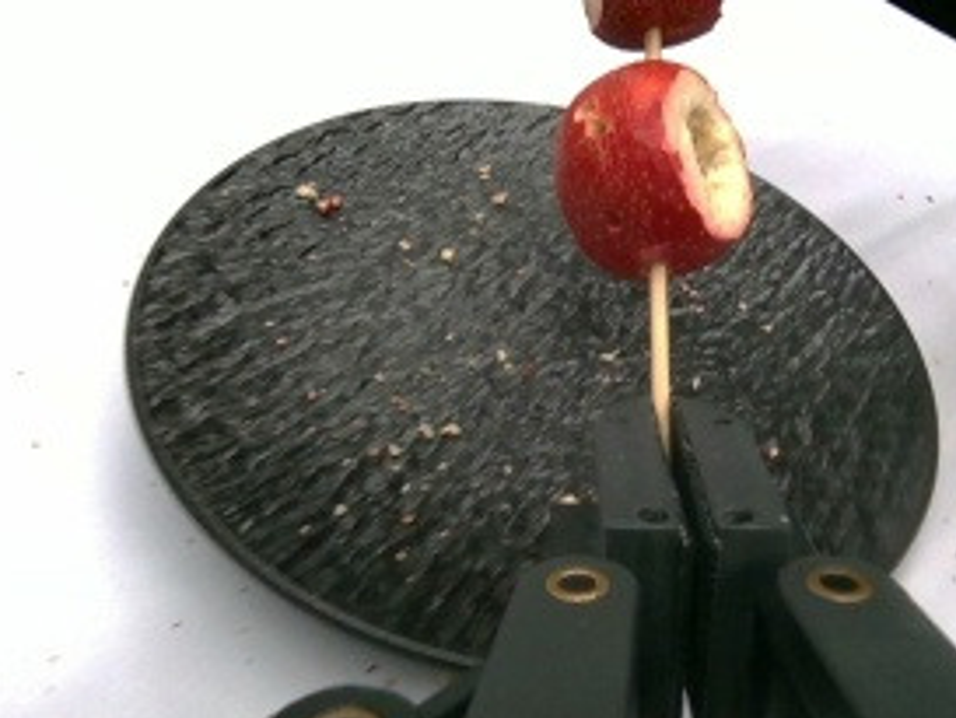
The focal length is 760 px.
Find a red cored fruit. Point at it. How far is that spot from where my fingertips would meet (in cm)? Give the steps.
Where the fingertips would meet: at (650, 471), depth: about 11.4 cm
Red cored fruit: at (649, 159), depth: about 9.7 cm
Ahead = object depth - fingertip depth = 9.7 - 11.4 = -1.7 cm
Right of the fingertips: about -0.1 cm
Down from the fingertips: about -4.1 cm
Total distance = sqrt(ahead^2 + right^2 + down^2) = sqrt((-1.7)^2 + (-0.1)^2 + (-4.1)^2) = 4.4 cm
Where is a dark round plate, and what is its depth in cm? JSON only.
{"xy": [386, 348], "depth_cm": 19.8}
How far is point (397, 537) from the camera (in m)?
0.16
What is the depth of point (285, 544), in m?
0.15
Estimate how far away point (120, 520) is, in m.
0.17
